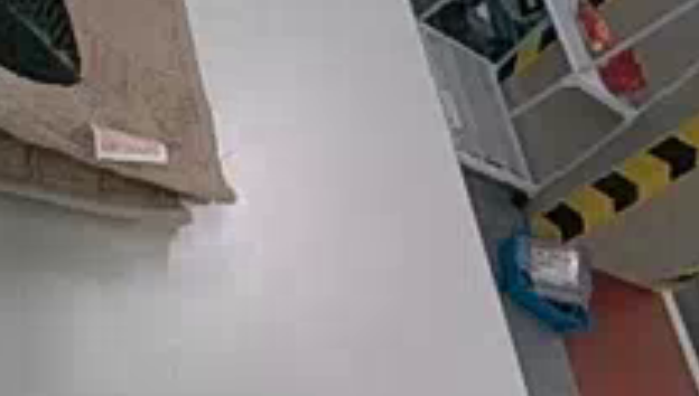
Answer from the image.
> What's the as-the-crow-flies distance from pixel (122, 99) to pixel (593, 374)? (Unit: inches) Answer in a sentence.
Measured in 3D, the distance from pixel (122, 99) to pixel (593, 374) is 83.4 inches.
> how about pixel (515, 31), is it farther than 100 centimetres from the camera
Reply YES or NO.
YES.
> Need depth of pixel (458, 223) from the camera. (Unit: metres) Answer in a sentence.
From the lens, pixel (458, 223) is about 0.456 metres away.
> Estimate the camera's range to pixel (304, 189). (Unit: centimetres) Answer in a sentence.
The depth of pixel (304, 189) is 37.3 centimetres.
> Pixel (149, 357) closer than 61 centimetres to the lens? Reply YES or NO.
YES.
